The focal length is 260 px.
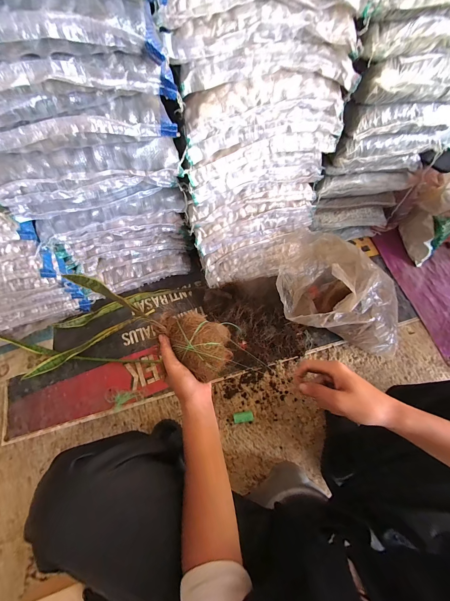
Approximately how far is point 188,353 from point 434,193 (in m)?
0.874

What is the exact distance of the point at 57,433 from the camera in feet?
2.190

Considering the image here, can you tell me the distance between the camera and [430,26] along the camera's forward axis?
1.508 ft

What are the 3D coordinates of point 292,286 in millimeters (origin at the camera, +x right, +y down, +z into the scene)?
(183, -37, 709)

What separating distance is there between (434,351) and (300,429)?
0.468 m

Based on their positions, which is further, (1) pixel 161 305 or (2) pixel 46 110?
(1) pixel 161 305

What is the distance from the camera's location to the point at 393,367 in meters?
0.756

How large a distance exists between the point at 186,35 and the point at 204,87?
0.069 metres

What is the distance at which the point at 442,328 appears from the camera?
0.798m

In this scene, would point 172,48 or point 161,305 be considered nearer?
point 172,48

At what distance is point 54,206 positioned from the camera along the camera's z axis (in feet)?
1.625

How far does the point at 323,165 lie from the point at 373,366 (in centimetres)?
56.7

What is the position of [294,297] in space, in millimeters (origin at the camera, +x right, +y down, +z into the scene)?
(190, -9, 714)

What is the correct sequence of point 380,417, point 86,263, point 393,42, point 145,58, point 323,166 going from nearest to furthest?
point 380,417, point 145,58, point 393,42, point 323,166, point 86,263

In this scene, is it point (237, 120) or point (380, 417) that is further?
point (237, 120)

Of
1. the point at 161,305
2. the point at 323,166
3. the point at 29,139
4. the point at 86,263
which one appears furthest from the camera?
the point at 161,305

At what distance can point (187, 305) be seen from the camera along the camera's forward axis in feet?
2.767

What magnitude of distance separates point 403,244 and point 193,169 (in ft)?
2.654

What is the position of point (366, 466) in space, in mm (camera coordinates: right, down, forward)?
(257, 302, 476)

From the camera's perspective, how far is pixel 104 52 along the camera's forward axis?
316 millimetres

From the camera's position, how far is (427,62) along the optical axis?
49.9 centimetres

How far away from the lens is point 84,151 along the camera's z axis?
427 mm

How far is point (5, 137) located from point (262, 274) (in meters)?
0.653
